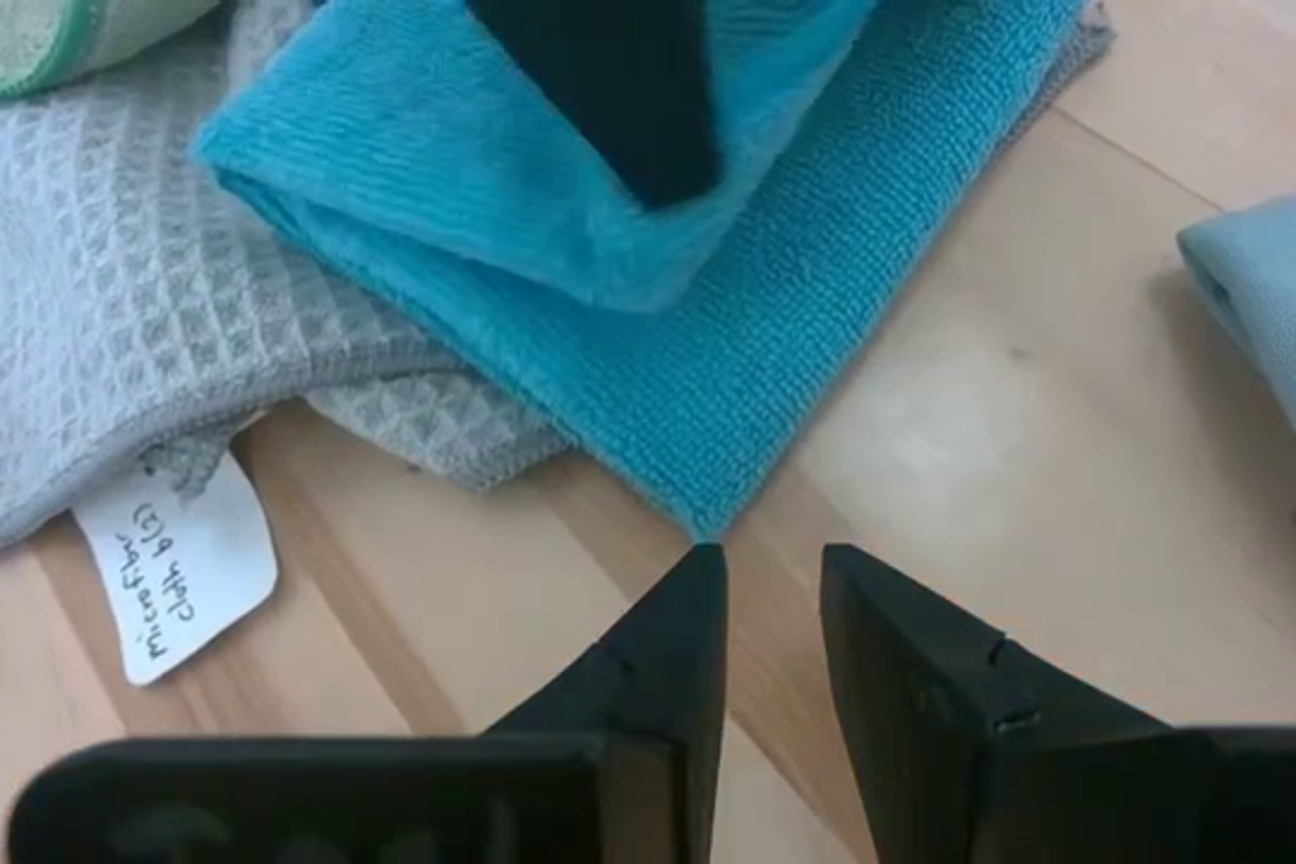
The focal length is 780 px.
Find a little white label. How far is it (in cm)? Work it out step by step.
Pixel: (181, 550)
Edges: (107, 587), (267, 535)
Apparent size = √((267 − 107)² + (587 − 535)²) = 168 px
True size ≈ 3.5 cm
Distance = focal length × true size ÷ apparent size = 780 × 3.5 ÷ 168 = 16.2 cm
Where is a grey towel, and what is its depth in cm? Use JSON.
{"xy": [133, 320], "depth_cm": 14.4}
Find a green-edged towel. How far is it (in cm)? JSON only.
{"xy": [10, 46], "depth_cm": 16.9}
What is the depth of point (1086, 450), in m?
0.137
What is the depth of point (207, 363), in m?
0.143
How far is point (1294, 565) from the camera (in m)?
0.126
